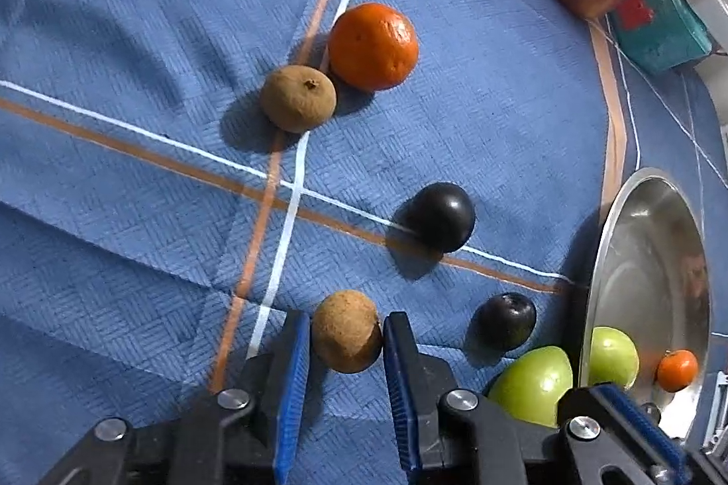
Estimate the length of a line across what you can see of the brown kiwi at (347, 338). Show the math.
Real size ≈ 2.7 cm
Edge pixels: (339, 290), (354, 373)
Apparent size = √((354 − 339)² + (373 − 290)²) = 84 px
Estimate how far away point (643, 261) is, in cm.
24.1
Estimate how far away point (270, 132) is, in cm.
14.8
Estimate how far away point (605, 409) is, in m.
0.10
